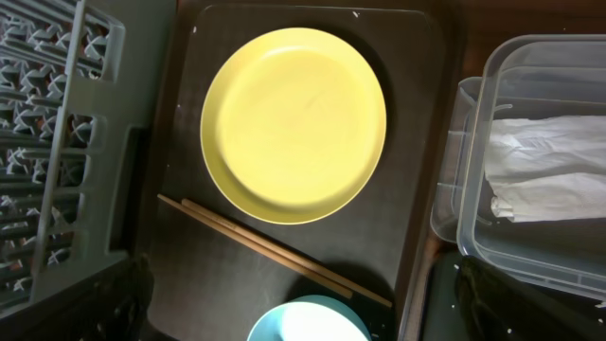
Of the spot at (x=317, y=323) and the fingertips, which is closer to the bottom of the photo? the spot at (x=317, y=323)
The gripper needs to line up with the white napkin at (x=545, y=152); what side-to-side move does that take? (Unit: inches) right: 7.4 inches
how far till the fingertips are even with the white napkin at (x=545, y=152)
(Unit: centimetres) approximately 14.7 centimetres
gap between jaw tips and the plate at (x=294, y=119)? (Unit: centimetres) approximately 22.9 centimetres
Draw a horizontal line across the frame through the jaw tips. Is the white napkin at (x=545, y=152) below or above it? above
